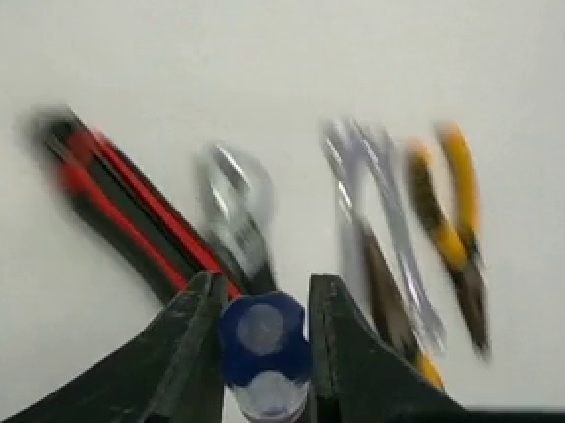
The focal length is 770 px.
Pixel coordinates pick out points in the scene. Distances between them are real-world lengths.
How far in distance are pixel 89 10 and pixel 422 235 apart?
0.260m

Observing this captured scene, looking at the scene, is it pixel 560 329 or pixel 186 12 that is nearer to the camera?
pixel 186 12

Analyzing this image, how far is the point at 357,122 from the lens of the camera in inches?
18.71

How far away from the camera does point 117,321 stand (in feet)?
1.163

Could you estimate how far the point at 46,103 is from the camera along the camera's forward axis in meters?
0.340

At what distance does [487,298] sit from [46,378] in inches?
13.25

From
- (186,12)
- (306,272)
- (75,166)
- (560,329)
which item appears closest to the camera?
(75,166)

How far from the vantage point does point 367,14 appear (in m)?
0.490

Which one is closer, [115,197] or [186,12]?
[115,197]

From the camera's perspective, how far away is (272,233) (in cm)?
42.2

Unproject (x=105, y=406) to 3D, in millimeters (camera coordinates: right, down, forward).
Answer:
(-19, 21, 83)

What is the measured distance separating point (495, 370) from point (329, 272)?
18.3cm

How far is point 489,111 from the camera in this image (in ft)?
1.888

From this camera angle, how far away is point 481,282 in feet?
1.753

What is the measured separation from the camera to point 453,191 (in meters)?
0.535

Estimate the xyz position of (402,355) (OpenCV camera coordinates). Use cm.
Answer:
(7.4, 8.9, 47.4)

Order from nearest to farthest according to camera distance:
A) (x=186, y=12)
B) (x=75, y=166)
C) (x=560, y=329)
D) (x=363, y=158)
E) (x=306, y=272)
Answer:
1. (x=75, y=166)
2. (x=186, y=12)
3. (x=306, y=272)
4. (x=363, y=158)
5. (x=560, y=329)

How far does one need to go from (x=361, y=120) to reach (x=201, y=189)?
0.133 m

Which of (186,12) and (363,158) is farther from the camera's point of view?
(363,158)

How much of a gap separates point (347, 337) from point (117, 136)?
10.77 inches

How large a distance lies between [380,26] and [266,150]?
0.135 m

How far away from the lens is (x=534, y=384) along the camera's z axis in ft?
1.932

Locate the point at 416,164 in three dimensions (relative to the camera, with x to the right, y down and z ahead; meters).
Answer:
(0.088, -0.031, 0.502)
